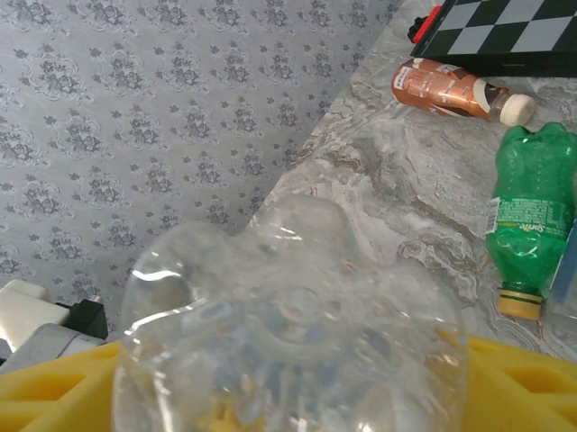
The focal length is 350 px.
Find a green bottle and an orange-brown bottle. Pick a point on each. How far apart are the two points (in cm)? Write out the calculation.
Green bottle: at (532, 206), depth ≈ 27.5 cm
Orange-brown bottle: at (431, 85), depth ≈ 41.3 cm
Difference across the image ≈ 14.8 cm
Depth difference = 41.3 − 27.5 = 13.8 cm
Straight-line distance = √(difference across the image² + depth difference²) = √(14.8² + 13.8²) = 20.2 cm
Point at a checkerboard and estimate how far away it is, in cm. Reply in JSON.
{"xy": [517, 38], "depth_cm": 37.7}
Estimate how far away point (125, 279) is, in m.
0.641
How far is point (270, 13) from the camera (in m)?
0.583
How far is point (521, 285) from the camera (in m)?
0.283
